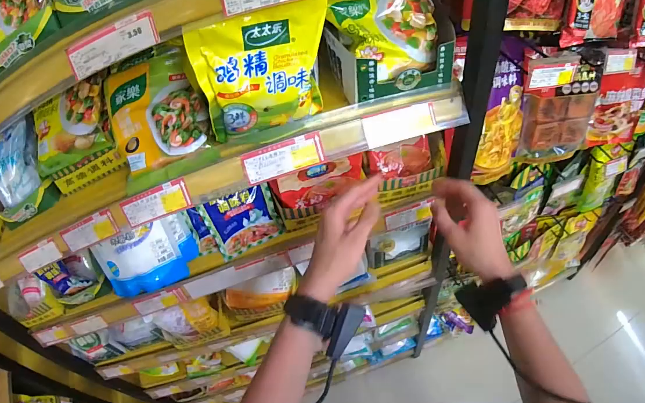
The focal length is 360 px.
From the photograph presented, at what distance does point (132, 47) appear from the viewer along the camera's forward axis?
0.854ft

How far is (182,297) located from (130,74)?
351 mm

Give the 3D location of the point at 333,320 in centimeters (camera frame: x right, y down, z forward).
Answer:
(0.9, 13.2, 38.5)

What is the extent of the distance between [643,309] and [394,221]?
151.0cm

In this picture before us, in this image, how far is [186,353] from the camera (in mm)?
685

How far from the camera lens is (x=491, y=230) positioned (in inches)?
15.67

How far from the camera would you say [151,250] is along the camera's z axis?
1.603 feet

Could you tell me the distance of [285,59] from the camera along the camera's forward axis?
320 mm

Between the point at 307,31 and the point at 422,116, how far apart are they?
0.188 m

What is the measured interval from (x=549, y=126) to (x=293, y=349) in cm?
59.3

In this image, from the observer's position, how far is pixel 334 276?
15.19 inches

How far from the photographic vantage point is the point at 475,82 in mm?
391

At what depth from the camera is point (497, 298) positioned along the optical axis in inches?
14.51

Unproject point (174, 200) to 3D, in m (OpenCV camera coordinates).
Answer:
(-0.176, -0.002, 0.398)

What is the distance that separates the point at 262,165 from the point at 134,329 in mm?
505

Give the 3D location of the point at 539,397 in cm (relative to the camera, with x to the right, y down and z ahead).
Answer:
(22.7, 21.8, 29.7)

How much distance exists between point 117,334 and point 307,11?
71.4 centimetres

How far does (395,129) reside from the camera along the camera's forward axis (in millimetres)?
419
